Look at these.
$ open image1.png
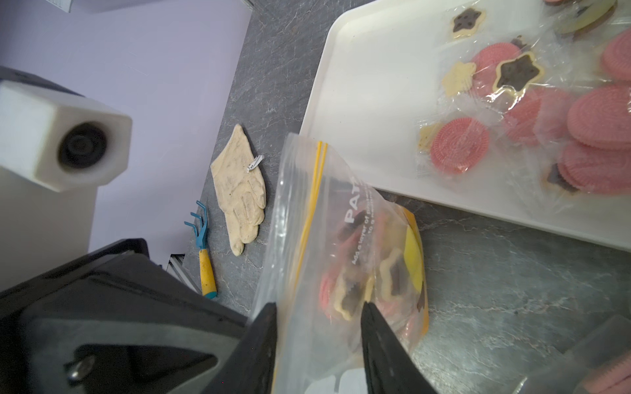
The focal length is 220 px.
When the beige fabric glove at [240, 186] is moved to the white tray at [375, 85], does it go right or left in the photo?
right

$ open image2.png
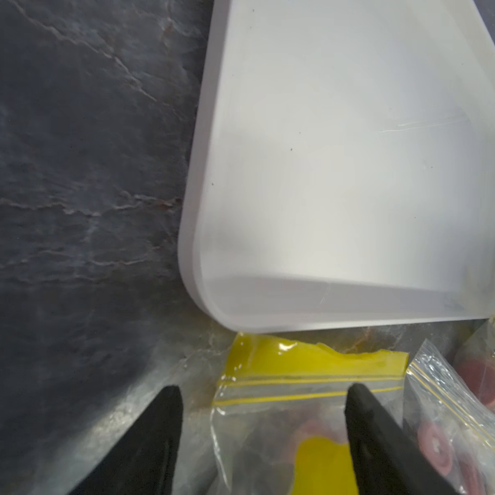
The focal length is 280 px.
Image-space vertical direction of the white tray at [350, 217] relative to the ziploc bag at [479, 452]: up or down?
up

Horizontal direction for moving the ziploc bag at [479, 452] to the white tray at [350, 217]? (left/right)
left

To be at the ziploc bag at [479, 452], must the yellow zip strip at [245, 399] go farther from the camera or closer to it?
farther

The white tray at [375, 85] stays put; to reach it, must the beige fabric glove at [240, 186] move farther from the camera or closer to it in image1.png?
closer

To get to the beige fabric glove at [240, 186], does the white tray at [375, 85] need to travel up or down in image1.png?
down

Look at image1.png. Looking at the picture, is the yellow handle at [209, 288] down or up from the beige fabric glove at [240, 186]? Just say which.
down

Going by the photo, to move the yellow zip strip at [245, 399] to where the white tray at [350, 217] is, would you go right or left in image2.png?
right

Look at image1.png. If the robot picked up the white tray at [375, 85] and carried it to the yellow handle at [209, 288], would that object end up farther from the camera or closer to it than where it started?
farther

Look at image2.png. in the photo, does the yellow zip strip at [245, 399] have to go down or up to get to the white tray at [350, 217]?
up

